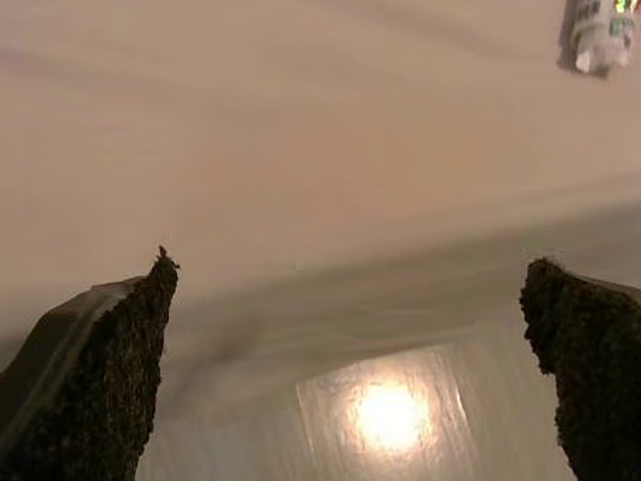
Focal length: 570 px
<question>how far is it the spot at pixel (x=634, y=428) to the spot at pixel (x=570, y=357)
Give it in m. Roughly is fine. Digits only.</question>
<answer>0.02</answer>
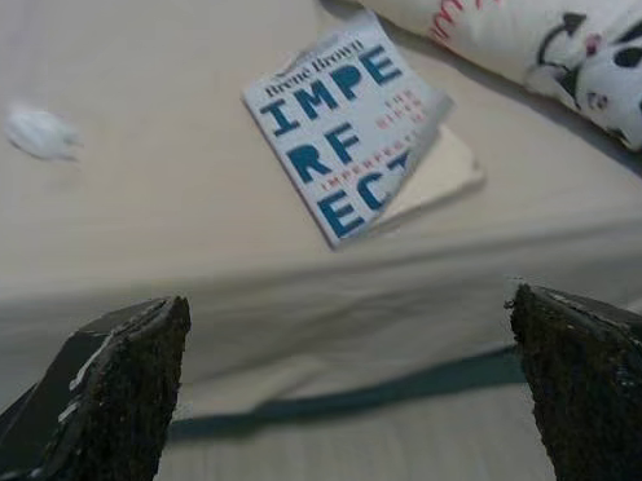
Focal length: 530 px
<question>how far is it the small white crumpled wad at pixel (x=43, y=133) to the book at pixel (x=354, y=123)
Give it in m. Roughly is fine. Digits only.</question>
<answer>0.32</answer>
